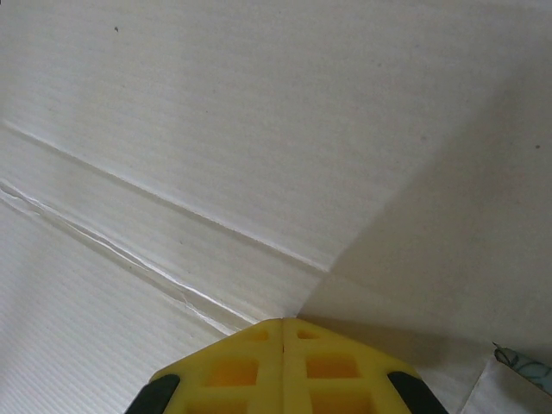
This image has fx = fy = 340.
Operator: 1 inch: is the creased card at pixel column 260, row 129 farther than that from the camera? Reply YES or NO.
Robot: YES
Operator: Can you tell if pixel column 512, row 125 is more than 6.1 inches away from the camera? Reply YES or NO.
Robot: NO
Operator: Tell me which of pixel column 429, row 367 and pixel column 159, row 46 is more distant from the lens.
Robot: pixel column 159, row 46
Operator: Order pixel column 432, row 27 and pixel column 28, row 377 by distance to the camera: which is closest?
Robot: pixel column 432, row 27
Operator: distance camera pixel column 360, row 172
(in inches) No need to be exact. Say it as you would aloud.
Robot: three inches
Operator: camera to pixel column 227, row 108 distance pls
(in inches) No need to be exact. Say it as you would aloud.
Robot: four inches
